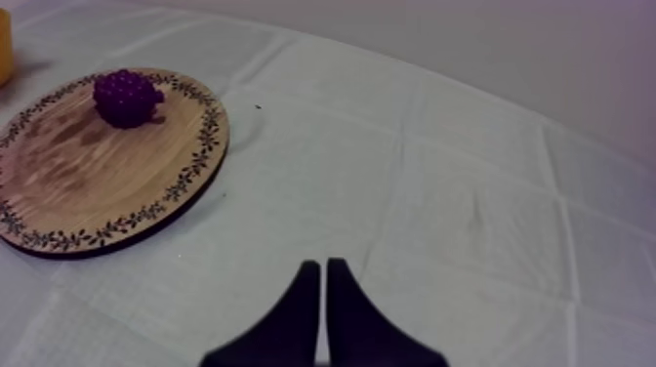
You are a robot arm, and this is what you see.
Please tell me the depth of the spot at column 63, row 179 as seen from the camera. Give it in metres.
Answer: I'd estimate 0.288 m.
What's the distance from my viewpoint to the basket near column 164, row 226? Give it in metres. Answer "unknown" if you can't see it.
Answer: unknown
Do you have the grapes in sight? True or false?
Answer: true
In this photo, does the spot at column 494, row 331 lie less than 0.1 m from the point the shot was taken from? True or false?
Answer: false
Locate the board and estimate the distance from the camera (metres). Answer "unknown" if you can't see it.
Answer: column 87, row 181, 0.294 m
